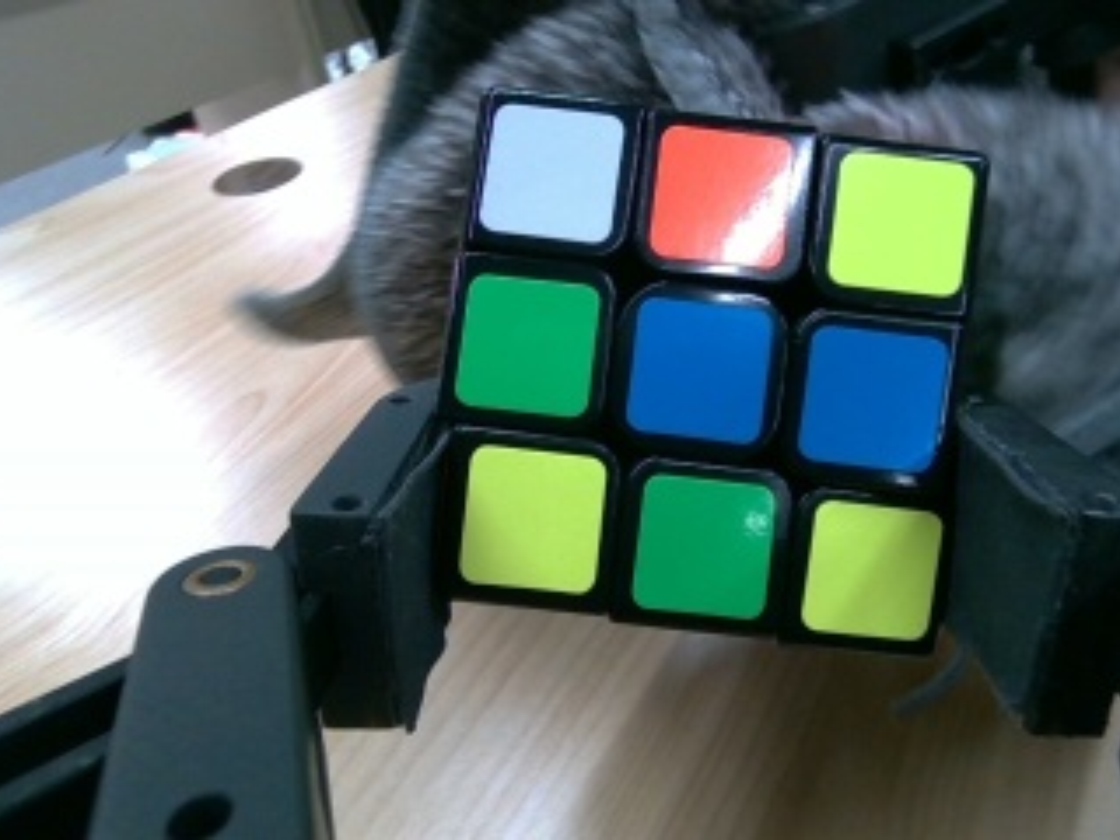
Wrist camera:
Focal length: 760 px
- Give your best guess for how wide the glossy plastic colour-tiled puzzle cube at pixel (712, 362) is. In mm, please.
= 57
